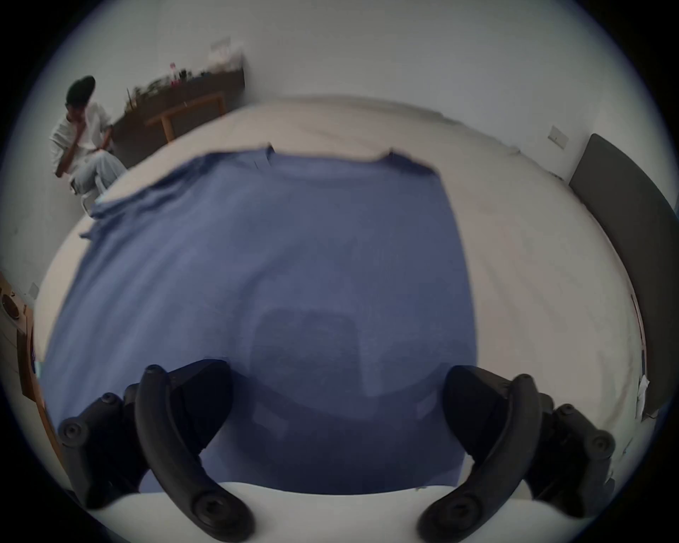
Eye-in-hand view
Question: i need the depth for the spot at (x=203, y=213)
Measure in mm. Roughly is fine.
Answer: 201

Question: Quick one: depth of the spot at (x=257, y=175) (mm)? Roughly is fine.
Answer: 218

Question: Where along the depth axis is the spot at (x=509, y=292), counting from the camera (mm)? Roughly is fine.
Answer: 138

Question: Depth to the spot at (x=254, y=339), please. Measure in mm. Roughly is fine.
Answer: 127

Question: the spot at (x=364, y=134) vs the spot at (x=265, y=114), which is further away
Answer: spot at (x=265, y=114)

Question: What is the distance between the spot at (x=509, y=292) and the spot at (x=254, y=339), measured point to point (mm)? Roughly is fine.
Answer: 214

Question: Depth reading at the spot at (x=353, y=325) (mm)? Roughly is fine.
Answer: 137

